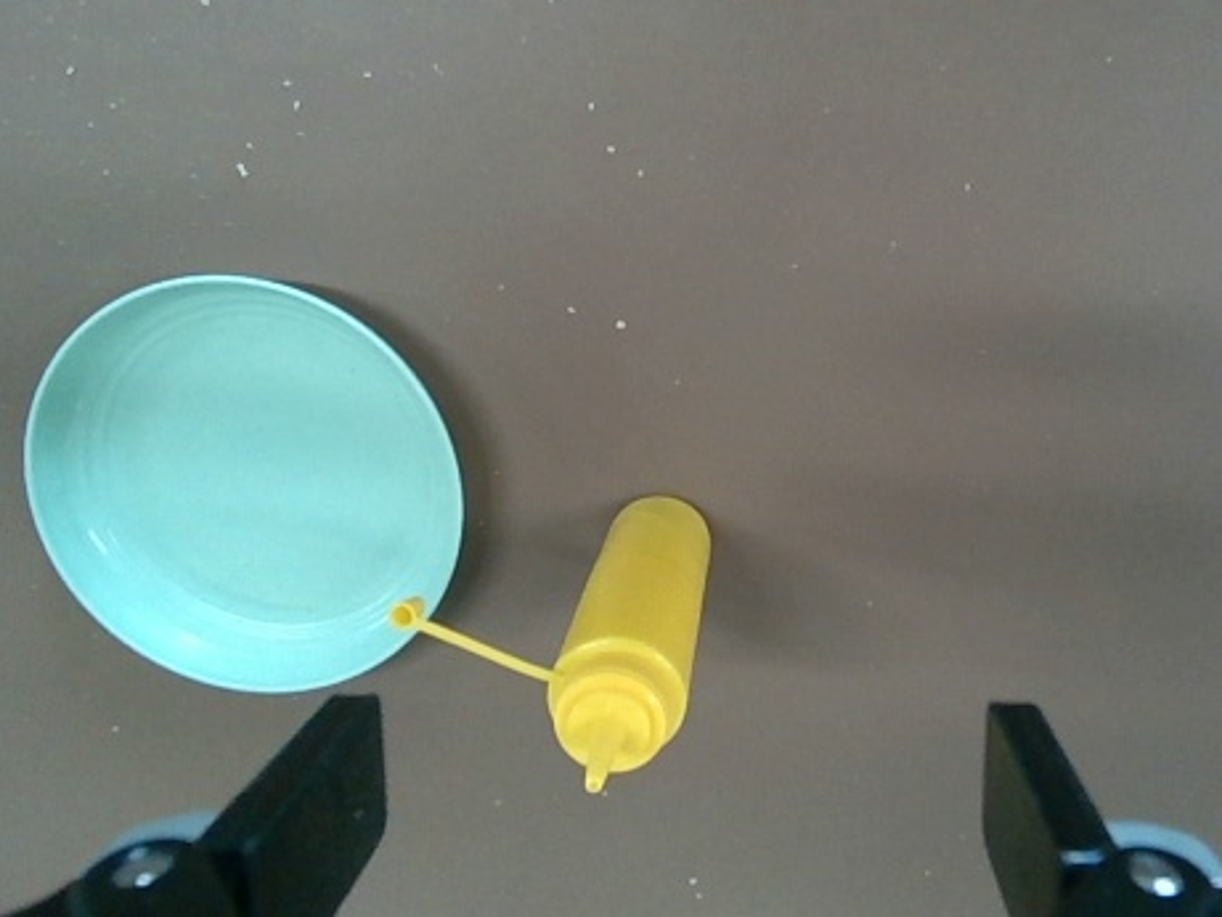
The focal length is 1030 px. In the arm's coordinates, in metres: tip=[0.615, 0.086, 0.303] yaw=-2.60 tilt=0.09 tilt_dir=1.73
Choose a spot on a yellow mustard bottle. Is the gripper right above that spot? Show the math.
Yellow mustard bottle: at (624, 671)
Where the gripper would land: (753, 351)
Gap right in the picture ≈ -0.040 m
Gap up in the picture ≈ -0.081 m
Picture right, in the arm's axes = (cos(yaw), sin(yaw)) = (cos(-2.60), sin(-2.60)) = (-0.857, -0.516)
Picture up, in the arm's axes = (-sin(yaw), cos(yaw)) = (0.516, -0.857)
Move = gap right × picture right + gap up × picture up = -0.040 × (-0.857, -0.516) + (-0.081) × (0.516, -0.857) = (-0.008, 0.090) m
Target = tip + move = (0.615, 0.086) + (-0.008, 0.090) = (0.607, 0.176) m
Length of the move = √((-0.008)² + 0.090²) = 0.090 m
Lined up (within 0.02 m)? 0.090 ≥ 0.02, so no
